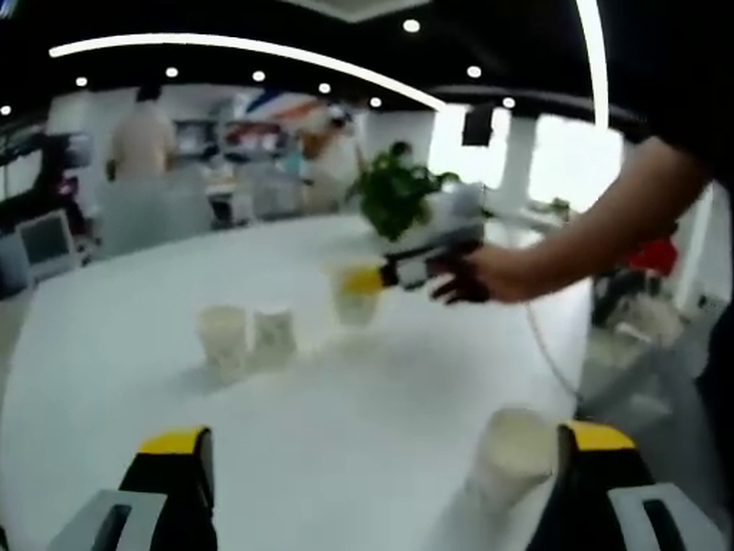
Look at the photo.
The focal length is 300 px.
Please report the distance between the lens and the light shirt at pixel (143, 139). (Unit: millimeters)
1662
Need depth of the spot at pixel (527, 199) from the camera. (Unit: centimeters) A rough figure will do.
459
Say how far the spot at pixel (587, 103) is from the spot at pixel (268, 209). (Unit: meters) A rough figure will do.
4.53
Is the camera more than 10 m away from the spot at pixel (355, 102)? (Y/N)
N
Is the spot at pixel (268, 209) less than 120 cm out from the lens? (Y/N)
N
